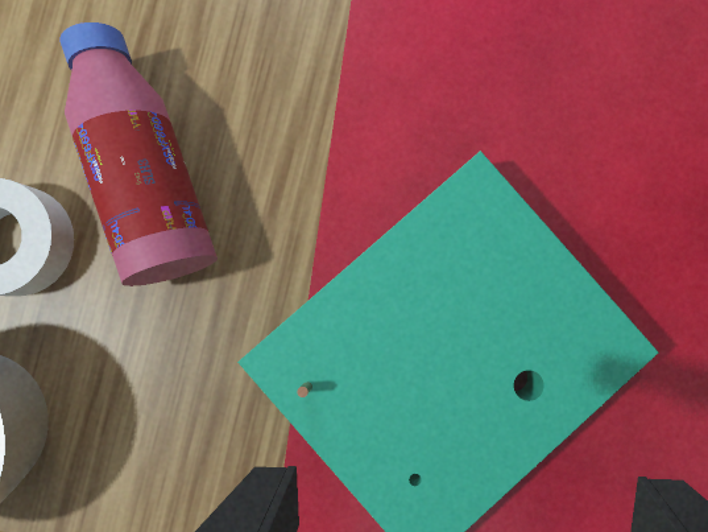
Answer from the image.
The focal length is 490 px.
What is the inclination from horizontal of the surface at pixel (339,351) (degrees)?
0 deg

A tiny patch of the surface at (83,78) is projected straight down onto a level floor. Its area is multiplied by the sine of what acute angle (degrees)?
66 deg

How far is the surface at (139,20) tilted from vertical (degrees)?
90 deg

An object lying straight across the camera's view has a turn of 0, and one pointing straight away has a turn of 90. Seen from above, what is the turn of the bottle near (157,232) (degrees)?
71 deg

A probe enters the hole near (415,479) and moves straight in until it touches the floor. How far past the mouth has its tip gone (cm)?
1 centimeter

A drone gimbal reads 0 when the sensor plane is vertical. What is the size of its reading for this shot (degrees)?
84 deg

